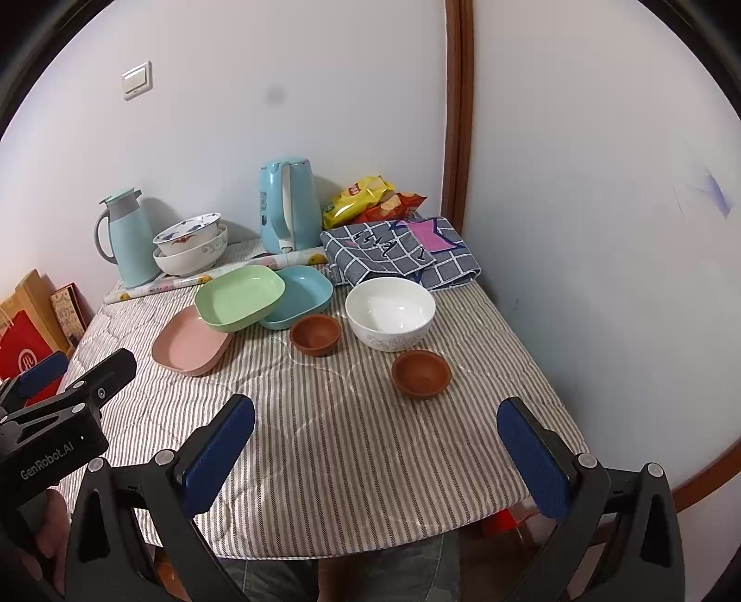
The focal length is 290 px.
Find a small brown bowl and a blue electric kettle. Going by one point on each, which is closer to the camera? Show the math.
Small brown bowl: pixel (420, 373), depth ≈ 35.2 cm
Blue electric kettle: pixel (289, 203), depth ≈ 52.1 cm
Compare the depths: 35.2 < 52.1
Answer: small brown bowl
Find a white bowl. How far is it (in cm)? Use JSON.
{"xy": [389, 312], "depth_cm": 42.6}
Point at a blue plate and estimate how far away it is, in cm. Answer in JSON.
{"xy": [310, 291], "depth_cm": 49.0}
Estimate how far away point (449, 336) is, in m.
0.420
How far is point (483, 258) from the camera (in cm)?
69.5
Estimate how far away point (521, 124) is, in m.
0.415
